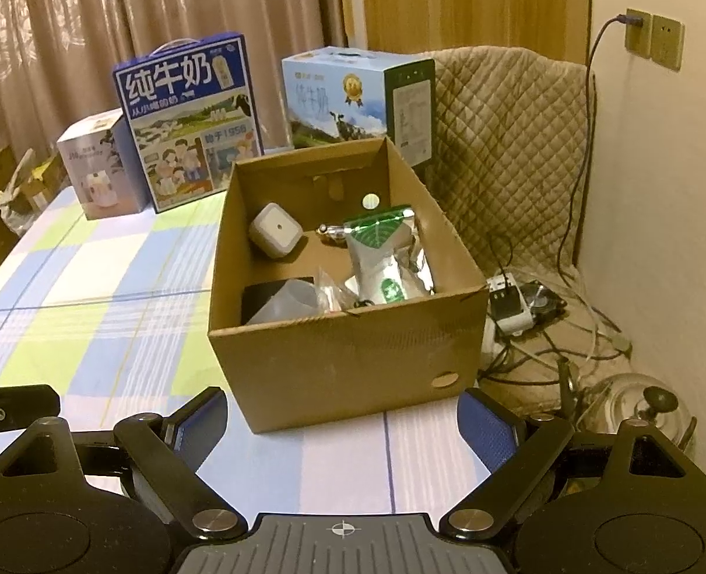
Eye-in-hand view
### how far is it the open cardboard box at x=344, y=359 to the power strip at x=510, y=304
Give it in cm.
58.4 cm.

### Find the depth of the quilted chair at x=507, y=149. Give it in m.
0.850 m.

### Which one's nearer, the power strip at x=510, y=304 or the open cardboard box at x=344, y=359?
The open cardboard box.

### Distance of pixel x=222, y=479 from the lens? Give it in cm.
34.5 cm.

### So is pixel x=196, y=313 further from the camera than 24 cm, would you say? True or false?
True.

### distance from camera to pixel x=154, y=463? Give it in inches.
2.8 in.

